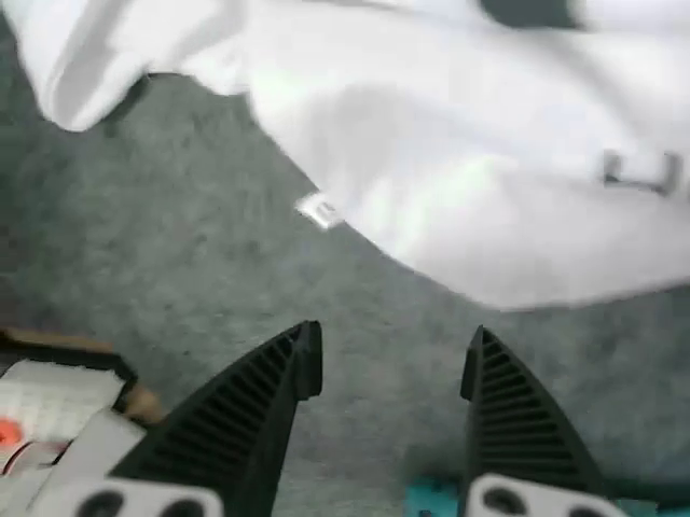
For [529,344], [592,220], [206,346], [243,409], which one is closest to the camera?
[243,409]

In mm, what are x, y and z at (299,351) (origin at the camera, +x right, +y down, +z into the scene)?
(-14, 23, 119)

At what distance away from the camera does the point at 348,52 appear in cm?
14.6

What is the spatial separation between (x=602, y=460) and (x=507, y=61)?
0.603ft

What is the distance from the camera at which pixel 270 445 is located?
0.313ft

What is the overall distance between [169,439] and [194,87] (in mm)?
115

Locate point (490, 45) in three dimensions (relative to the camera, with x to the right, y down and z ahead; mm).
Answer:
(38, -61, 139)

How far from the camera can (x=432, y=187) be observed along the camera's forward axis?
165 millimetres

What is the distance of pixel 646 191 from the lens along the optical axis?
0.508 ft

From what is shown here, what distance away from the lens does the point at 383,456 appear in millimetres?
244

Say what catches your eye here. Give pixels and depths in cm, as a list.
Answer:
- white shirt (464, 194): 16.4 cm

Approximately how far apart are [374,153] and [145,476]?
11.6 centimetres

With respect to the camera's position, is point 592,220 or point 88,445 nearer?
point 592,220

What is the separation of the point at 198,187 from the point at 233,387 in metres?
0.097

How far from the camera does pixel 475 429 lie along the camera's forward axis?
9.1 cm

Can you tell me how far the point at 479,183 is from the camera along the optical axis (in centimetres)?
16.2

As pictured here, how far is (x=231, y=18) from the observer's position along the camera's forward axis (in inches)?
5.72

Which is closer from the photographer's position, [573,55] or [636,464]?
[573,55]
